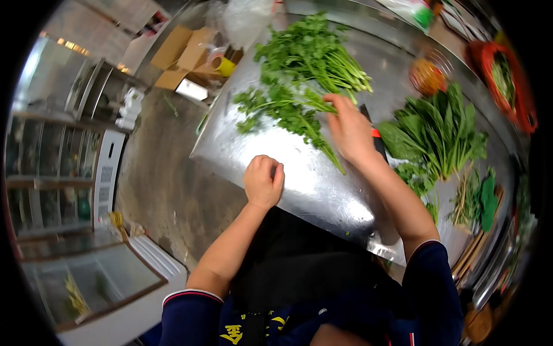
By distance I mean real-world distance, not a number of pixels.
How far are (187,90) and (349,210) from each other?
1.17m

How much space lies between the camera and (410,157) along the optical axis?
13.11 inches

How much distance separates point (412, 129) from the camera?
0.961 ft

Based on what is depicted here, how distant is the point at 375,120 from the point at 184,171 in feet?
4.36

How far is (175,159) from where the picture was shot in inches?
52.61

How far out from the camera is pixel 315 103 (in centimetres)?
30.8

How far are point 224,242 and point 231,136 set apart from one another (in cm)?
26.5

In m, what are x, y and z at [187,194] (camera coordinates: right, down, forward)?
(-0.669, 0.164, 1.288)

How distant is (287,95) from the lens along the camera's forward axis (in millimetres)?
315

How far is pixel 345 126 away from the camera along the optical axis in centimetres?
25.7

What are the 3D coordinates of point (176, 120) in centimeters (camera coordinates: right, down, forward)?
(-85.4, -48.1, 136.9)

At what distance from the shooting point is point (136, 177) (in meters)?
1.49

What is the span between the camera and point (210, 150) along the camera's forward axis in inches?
17.79

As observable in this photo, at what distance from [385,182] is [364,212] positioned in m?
0.14

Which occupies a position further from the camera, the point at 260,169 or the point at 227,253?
the point at 260,169

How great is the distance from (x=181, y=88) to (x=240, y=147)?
37.92 inches

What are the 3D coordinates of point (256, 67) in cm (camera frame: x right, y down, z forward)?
(-4.3, -29.9, 43.6)

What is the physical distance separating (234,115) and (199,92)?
75.2 centimetres

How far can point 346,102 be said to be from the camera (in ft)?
0.87
